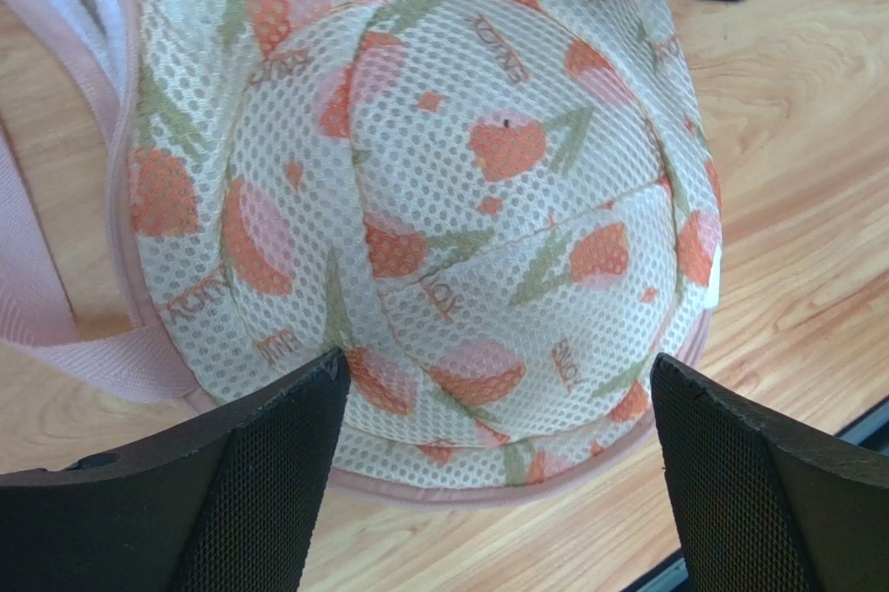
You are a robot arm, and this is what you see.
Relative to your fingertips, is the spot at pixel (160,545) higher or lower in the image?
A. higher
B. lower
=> B
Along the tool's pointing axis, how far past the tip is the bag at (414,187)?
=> 2.4 cm
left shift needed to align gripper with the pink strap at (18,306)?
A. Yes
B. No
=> A
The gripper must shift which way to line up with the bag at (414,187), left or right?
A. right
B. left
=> B
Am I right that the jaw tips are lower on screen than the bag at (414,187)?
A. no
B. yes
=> B
